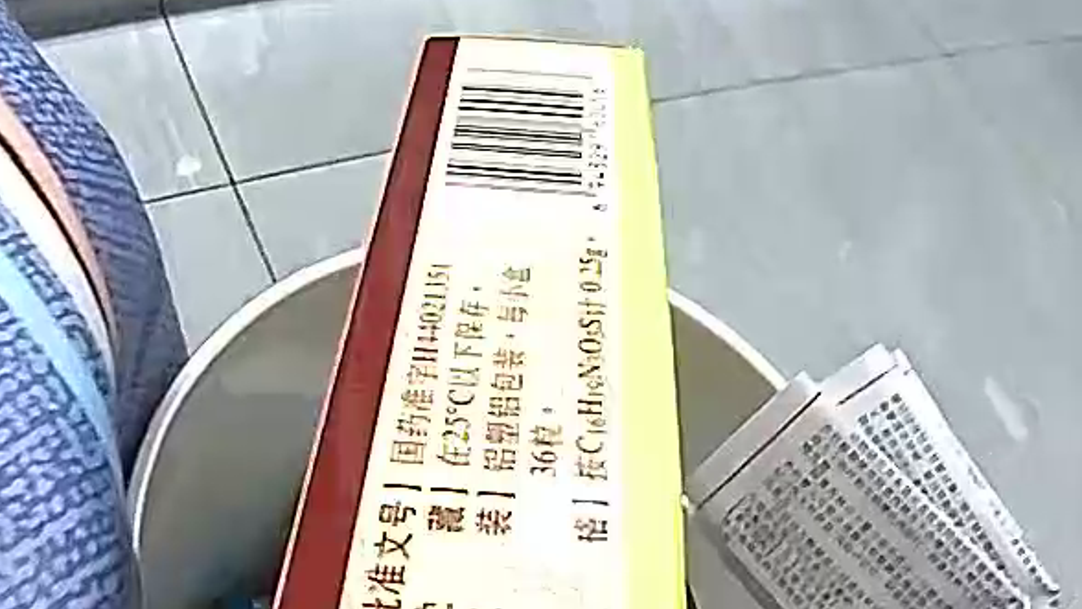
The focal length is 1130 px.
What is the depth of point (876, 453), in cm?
18.0
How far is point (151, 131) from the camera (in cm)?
90.6
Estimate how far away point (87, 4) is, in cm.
91.2
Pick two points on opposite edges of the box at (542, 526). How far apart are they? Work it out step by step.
Actual size ≈ 3.0 cm
Opposite edges: (291, 538), (679, 521)
Size in the image = √((679 − 291)² + (538 − 521)²) = 388 px
